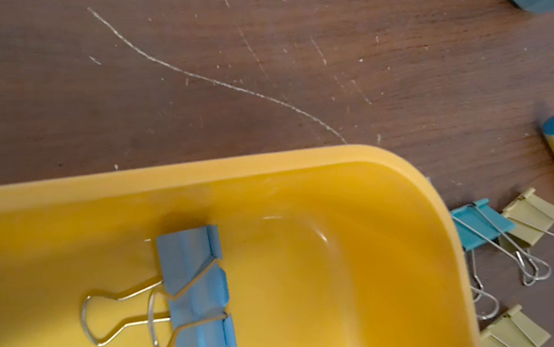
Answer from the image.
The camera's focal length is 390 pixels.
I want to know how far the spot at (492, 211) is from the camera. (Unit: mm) about 262 mm
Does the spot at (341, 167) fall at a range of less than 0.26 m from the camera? yes
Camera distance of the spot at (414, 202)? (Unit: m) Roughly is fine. about 0.16 m
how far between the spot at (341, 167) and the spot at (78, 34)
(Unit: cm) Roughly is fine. about 12 cm
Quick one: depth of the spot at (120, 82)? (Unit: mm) about 164 mm
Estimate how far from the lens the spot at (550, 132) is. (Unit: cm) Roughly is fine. about 31 cm
